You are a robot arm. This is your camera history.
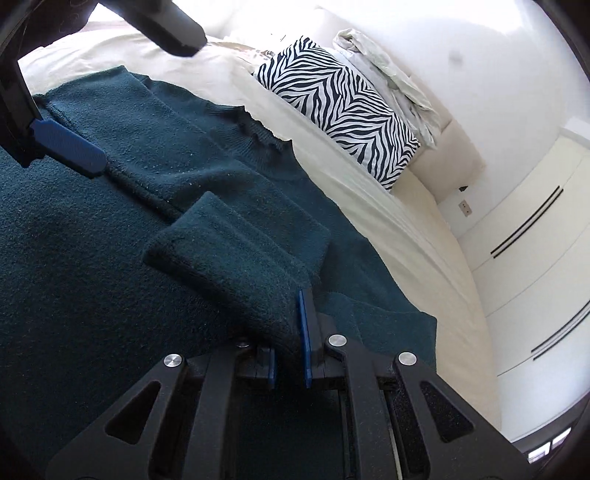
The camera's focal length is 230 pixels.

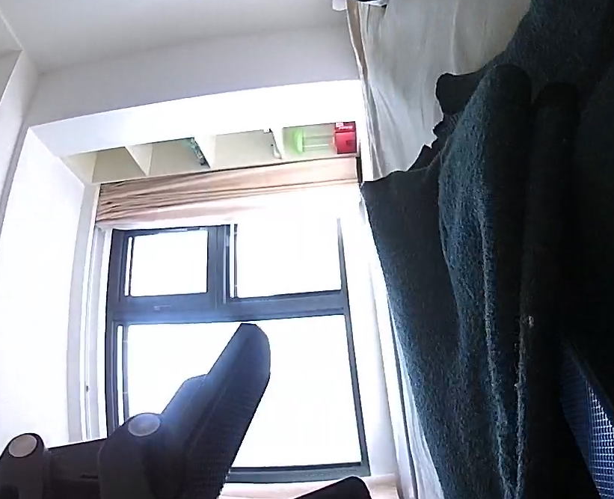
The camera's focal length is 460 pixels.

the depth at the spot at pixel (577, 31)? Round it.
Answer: Roughly 0.11 m.
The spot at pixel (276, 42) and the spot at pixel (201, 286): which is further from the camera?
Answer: The spot at pixel (201, 286).
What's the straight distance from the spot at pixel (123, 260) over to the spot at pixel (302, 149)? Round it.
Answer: Just about 1.43 m.
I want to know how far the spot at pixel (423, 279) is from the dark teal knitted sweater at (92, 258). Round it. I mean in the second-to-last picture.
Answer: Best guess: 0.48 m.
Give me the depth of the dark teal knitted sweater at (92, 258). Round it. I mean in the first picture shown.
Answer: It's about 0.10 m away.
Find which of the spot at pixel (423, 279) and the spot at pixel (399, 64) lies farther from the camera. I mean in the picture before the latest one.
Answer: The spot at pixel (399, 64) is the more distant one.
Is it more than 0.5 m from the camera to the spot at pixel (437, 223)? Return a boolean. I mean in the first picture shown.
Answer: True
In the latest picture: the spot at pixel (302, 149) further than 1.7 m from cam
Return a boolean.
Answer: True
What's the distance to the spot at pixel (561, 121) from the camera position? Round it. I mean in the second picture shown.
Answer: About 0.11 m.
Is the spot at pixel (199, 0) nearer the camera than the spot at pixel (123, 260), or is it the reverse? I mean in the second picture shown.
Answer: The closer one is the spot at pixel (199, 0).
